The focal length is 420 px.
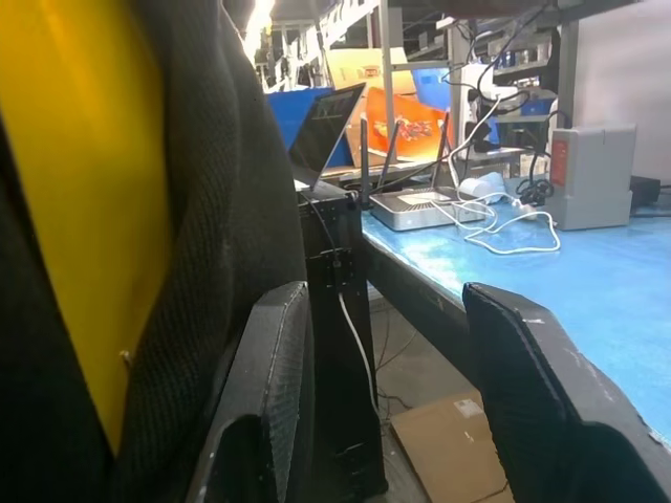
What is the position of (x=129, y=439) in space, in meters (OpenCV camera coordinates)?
(-0.032, 0.029, 0.063)

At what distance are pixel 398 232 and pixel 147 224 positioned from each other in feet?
2.60

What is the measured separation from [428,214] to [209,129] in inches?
31.53

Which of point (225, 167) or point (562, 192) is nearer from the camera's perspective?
point (225, 167)

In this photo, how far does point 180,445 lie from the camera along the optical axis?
62 mm

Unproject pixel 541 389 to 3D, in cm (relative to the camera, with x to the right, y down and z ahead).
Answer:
(3.2, 2.1, 6.5)

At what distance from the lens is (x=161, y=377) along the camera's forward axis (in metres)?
0.07

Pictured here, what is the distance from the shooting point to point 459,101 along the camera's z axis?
3.405 ft

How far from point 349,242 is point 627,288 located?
477 mm

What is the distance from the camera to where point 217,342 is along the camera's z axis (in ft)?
0.24

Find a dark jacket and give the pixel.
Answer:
(233, 199)

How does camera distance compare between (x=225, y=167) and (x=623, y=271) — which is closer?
(x=225, y=167)

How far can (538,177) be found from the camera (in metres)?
0.84

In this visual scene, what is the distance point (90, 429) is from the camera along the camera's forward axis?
0.204 feet

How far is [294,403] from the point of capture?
0.07m

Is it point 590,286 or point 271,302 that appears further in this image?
point 590,286

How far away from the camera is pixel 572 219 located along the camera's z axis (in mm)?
742

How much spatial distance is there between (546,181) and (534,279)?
325 mm
